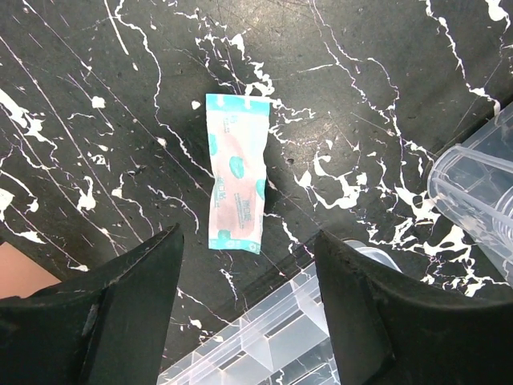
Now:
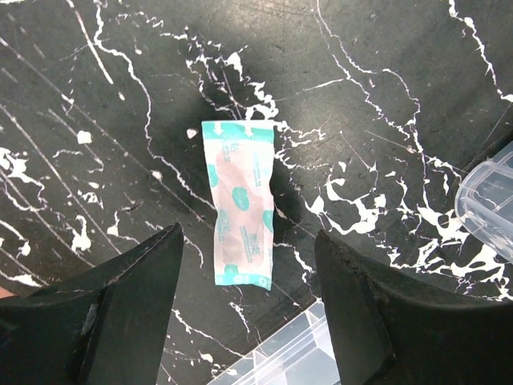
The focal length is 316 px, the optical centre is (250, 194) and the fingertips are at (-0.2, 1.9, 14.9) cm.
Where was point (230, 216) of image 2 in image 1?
[226, 183]
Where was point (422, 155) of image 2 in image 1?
[399, 138]
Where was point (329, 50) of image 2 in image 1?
[322, 37]
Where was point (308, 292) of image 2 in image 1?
[293, 263]
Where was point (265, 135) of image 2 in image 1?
[262, 108]
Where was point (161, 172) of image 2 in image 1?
[166, 139]
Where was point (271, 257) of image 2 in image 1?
[261, 224]
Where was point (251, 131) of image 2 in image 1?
[250, 104]
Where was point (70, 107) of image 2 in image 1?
[88, 73]
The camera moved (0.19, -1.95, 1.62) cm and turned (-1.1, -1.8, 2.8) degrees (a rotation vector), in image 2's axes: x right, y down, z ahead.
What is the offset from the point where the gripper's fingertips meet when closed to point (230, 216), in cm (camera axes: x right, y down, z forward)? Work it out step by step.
Match in image 1: (226, 183)
Lens distortion: small
Without the rotation = (226, 183) rotated by (1.1, 1.8, -2.8) degrees = (235, 178)
Disparity in y = 178 − 216 = -38 px
Pixels from centre = 178 − 194 = -16 px
Depth = (focal length × move down − pixels from centre × move ahead) ÷ disparity = (316 × (-1.95) − (-16) × 1.62) ÷ (-38) = (-616.2 − (-25.92)) ÷ (-38) = -590.28 ÷ (-38) = 15.5 cm
Right of the camera = (x − centre x) × depth ÷ focal length = (230 − 250) × 15.5 ÷ 316 = -1.0 cm
Down from the camera = (y − centre y) × depth ÷ focal length = (216 − 194) × 15.5 ÷ 316 = 1.1 cm
From the fingertips = (right, down, depth) − fingertips = (-1.0, 1.1, 15.5) − (-0.2, 1.9, 14.9) = (-0.8, -0.8, 0.6) cm
Between the fingers? maybe
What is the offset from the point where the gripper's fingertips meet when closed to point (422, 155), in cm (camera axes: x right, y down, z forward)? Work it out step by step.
Match in image 1: (399, 138)
Lens distortion: small
Without the rotation = (399, 138) rotated by (1.1, 1.8, -2.8) degrees = (409, 123)
Disparity in y = 123 − 155 = -32 px
Pixels from centre = 123 − 194 = -71 px
Depth = (focal length × move down − pixels from centre × move ahead) ÷ disparity = (316 × (-1.95) − (-71) × 1.62) ÷ (-32) = (-616.2 − (-115.02)) ÷ (-32) = -501.18 ÷ (-32) = 15.7 cm
Right of the camera = (x − centre x) × depth ÷ focal length = (422 − 250) × 15.7 ÷ 316 = 8.5 cm
Down from the camera = (y − centre y) × depth ÷ focal length = (155 − 194) × 15.7 ÷ 316 = -1.9 cm
From the fingertips = (right, down, depth) − fingertips = (8.5, -1.9, 15.7) − (-0.2, 1.9, 14.9) = (8.7, -3.8, 0.8) cm
Between the fingers? no
